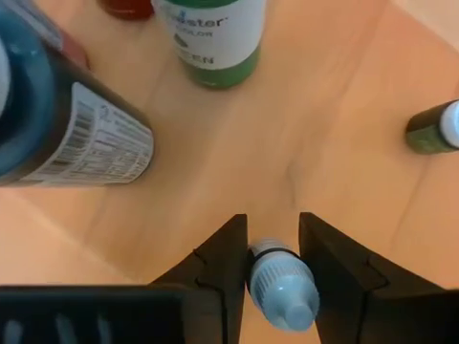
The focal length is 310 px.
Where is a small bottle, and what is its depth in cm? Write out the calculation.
Position in the image: (277, 288)
Edge pixels: (256, 304), (308, 266)
Apparent size = sqrt((308 - 256)**2 + (304 - 266)**2) = 64 px
Physical size ~ 1.7 cm
Distance = focal length * physical size / apparent size = 310 * 1.7 / 64 = 8.2 cm
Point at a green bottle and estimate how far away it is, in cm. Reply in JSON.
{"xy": [213, 39], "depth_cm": 9.8}
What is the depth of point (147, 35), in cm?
14.6
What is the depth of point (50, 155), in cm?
6.9
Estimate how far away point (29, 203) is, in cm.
13.8
